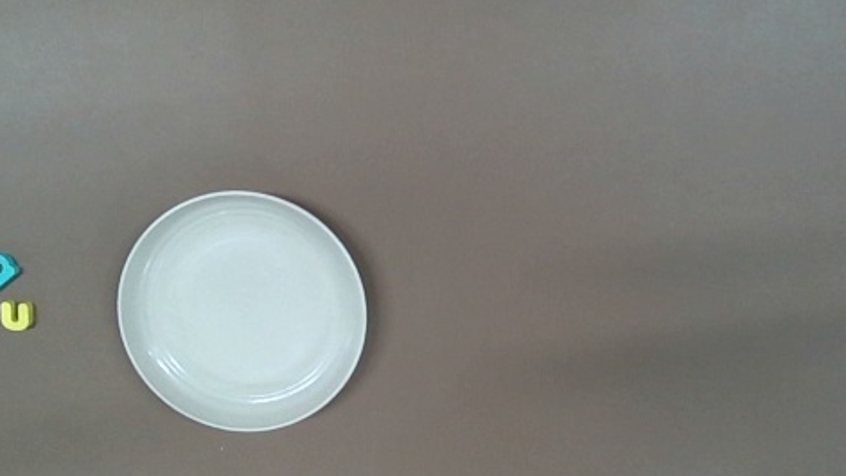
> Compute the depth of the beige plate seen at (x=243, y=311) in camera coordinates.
0.573 metres from the camera.
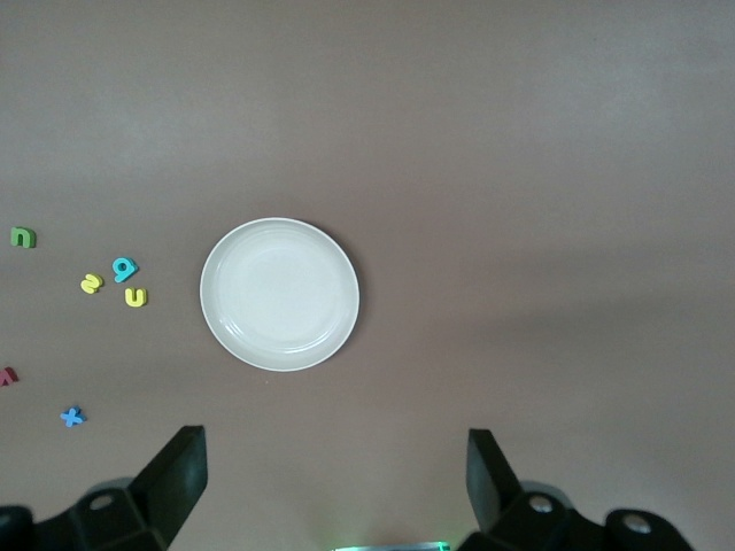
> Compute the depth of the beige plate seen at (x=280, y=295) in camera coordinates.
0.574 metres from the camera.
